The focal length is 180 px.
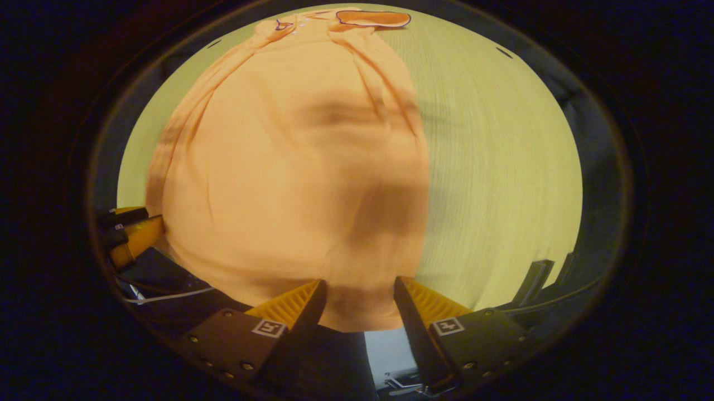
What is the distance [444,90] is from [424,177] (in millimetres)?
112

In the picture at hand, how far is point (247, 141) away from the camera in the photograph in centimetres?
12.7

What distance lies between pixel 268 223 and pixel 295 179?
0.150 ft

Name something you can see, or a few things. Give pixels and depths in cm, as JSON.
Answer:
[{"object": "table", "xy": [502, 167], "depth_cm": 12.8}]

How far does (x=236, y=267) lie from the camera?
5.29 inches

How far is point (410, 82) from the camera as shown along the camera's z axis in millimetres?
125

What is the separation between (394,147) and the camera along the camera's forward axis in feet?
0.420

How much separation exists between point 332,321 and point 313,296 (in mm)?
61

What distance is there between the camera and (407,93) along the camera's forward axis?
0.124 meters

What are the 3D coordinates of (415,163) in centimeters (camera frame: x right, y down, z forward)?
(4.3, -3.6, 12.8)

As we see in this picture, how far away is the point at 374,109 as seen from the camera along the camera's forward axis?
0.415 ft

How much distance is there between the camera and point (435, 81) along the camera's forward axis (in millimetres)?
129

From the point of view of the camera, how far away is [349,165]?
0.424 feet

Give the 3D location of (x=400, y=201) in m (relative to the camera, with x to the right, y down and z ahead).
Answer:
(0.032, -0.003, 0.131)

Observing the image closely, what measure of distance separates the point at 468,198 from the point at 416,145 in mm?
66
